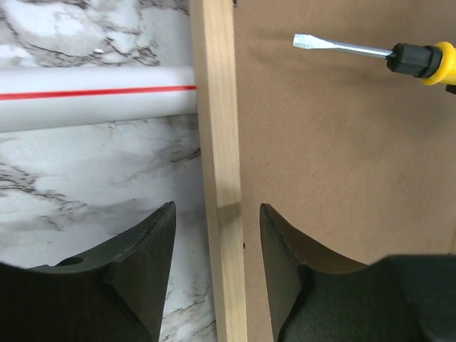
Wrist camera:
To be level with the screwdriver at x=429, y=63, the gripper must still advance 4.0 centimetres.
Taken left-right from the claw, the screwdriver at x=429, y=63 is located 10.0 centimetres to the right.
